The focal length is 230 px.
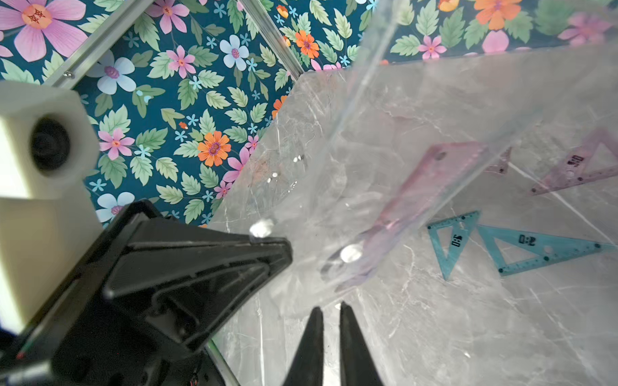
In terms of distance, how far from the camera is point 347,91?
1.994ft

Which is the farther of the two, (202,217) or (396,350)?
(202,217)

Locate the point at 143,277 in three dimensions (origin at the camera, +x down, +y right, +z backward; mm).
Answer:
(36, -75, -111)

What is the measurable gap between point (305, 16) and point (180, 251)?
69.8 cm

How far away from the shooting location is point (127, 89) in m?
0.570

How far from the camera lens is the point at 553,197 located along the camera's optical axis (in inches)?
10.78

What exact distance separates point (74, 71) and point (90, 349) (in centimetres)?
61.1

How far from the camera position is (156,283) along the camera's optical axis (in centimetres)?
11.1

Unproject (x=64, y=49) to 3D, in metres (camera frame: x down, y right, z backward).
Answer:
(-0.263, -0.479, -0.478)

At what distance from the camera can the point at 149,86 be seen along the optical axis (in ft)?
1.948

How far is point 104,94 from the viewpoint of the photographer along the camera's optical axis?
54.7 cm

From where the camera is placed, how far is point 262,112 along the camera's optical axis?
813 millimetres

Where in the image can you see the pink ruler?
(432, 187)

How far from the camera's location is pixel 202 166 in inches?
28.65

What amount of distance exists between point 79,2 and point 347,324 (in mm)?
727

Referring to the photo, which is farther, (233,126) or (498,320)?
(233,126)

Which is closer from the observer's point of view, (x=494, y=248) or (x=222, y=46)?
(x=494, y=248)

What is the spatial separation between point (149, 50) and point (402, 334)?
769 millimetres
